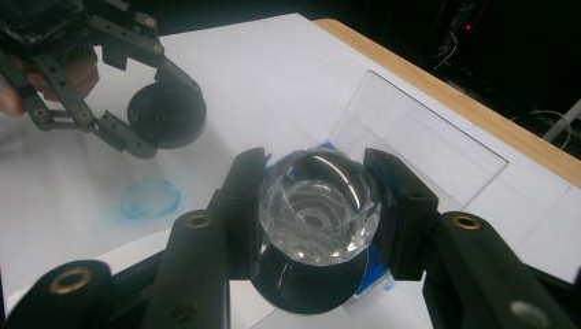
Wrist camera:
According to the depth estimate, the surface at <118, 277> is 2.5 in from the camera.
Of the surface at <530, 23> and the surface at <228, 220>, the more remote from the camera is the surface at <530, 23>.
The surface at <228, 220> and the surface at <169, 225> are 7.5 in apart.
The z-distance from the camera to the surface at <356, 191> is 3.6 in.
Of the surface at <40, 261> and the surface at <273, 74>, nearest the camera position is the surface at <40, 261>.
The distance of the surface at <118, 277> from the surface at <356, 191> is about 2.6 in.
